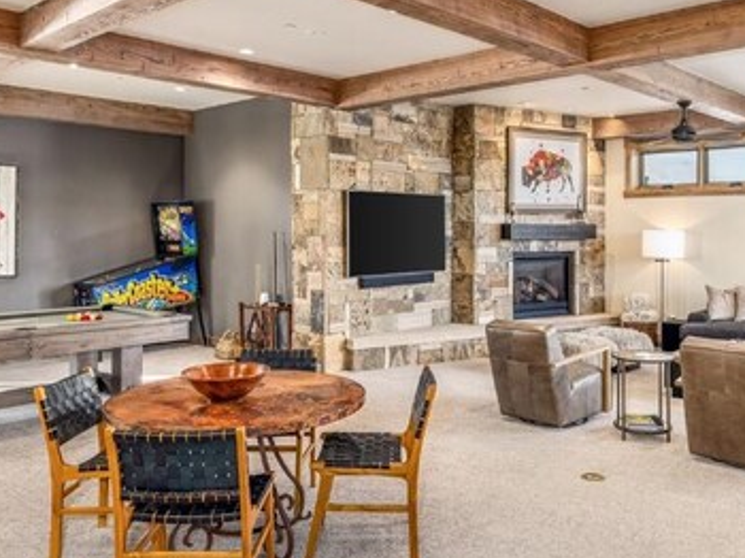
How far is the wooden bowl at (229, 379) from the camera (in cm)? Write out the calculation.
Opposite edges: (181, 374), (264, 374)
True span: about 36.4 cm
Apparent span = 264 - 181 = 83 px
Focal length: about 720 px
Depth = focal length * true span / apparent span = 720 * 36.4 / 83 = 315.8 cm
